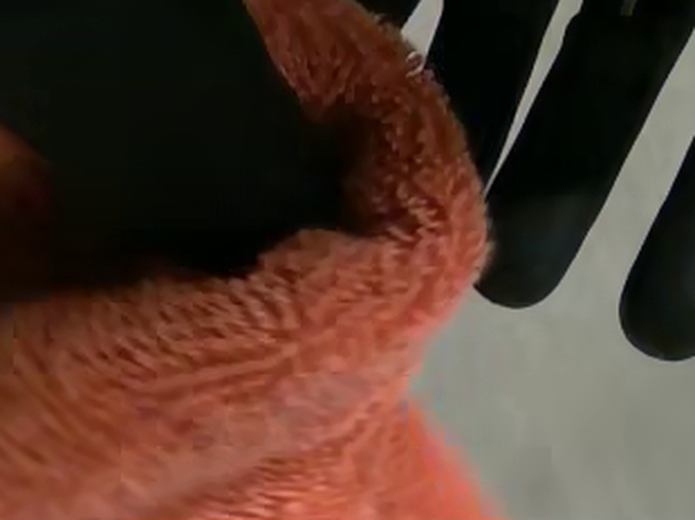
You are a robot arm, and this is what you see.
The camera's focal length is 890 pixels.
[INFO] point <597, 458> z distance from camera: 24 inches.
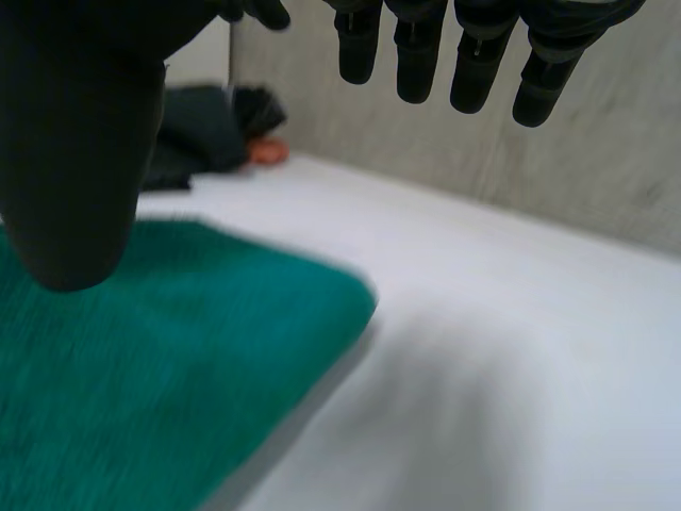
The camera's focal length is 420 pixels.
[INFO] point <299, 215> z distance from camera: 19 inches.
